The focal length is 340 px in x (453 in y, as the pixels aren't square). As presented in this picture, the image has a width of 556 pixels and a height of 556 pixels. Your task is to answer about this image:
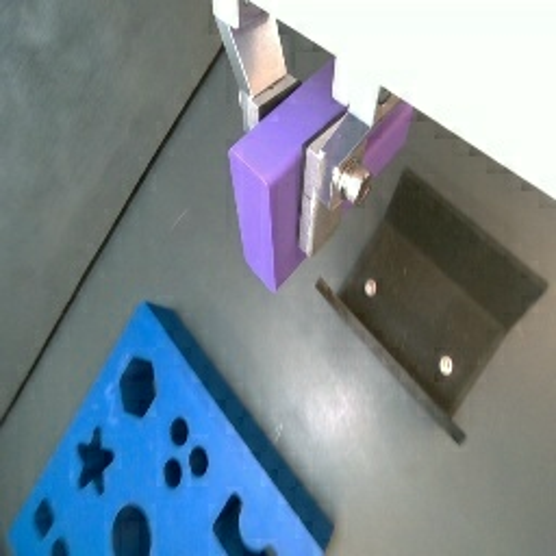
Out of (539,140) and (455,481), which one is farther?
(455,481)

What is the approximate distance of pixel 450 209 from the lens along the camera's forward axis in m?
0.26

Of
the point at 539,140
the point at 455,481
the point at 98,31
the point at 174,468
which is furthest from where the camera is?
the point at 98,31

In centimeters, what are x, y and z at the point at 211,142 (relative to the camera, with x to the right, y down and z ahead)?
(-6.9, -11.9, 39.1)

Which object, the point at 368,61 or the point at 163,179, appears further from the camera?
the point at 163,179

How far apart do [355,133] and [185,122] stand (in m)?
0.34

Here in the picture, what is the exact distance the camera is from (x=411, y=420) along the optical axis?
0.28 m

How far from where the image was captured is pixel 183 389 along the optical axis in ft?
0.98

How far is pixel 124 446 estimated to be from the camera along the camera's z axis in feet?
1.02

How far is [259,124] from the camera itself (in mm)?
129

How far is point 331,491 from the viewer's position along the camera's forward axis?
0.29 metres

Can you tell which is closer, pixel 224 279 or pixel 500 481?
pixel 500 481

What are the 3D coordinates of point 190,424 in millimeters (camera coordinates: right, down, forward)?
(-70, 93, 292)

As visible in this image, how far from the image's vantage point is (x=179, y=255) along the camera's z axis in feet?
1.25

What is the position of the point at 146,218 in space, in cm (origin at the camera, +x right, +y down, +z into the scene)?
(-14.9, -5.6, 40.5)

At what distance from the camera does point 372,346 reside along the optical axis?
0.25 m

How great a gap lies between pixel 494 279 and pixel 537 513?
13.1cm

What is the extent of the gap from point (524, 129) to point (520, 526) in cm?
28.0

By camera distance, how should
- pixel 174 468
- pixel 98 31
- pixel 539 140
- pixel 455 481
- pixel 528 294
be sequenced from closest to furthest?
pixel 539 140 → pixel 528 294 → pixel 455 481 → pixel 174 468 → pixel 98 31

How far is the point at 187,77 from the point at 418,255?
0.29m

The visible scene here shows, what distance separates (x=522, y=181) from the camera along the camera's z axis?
0.28 metres

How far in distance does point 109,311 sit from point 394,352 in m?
0.32
